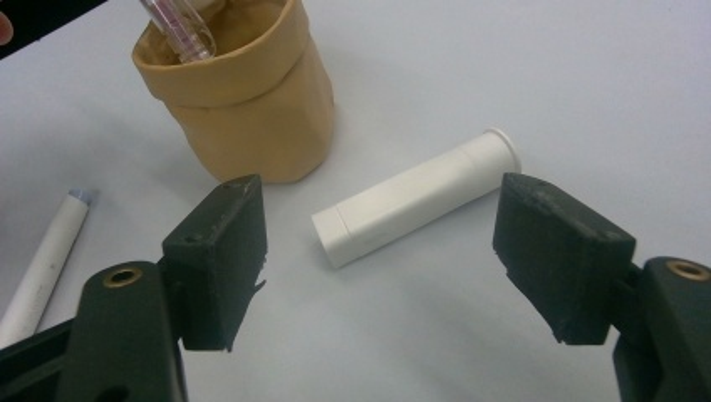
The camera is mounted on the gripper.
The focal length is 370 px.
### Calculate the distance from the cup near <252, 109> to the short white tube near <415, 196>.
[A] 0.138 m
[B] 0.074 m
B

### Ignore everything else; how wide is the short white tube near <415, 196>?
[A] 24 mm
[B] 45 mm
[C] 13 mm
A

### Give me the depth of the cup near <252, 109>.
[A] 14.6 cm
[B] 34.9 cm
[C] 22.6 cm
A

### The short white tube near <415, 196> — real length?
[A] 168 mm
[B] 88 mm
B

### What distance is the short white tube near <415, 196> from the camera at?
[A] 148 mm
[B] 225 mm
A

